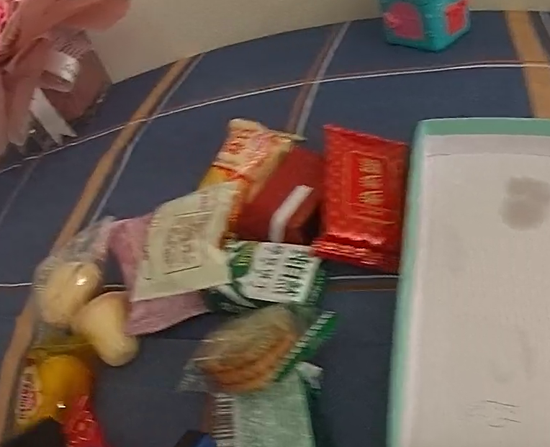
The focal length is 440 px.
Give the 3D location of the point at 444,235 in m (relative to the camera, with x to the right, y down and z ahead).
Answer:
(0.101, 0.005, 0.253)

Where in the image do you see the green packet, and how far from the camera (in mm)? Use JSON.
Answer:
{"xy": [276, 434], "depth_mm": 188}

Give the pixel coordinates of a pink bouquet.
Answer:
[2, 24]

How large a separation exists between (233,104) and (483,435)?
38.3 cm

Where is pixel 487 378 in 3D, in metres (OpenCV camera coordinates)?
(0.102, 0.075, 0.188)

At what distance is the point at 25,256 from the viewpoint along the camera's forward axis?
0.43m

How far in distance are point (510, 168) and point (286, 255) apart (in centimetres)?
16.2

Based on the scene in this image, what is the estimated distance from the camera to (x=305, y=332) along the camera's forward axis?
214mm

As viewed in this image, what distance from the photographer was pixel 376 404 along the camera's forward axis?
0.20 meters

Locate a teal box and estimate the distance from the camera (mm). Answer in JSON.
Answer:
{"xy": [423, 2], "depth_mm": 370}

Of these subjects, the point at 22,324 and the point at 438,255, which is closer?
the point at 438,255

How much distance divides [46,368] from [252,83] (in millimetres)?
341

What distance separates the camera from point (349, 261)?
0.25m

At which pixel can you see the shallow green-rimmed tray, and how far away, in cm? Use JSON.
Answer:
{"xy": [405, 348], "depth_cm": 20.0}

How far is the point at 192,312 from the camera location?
0.28 meters

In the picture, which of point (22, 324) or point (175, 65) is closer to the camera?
point (22, 324)

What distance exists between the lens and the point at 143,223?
1.029ft

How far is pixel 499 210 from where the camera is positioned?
251 millimetres

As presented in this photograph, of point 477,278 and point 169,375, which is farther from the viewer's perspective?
point 169,375

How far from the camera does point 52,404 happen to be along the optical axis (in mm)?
242

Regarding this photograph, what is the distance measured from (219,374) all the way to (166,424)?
6.9 cm
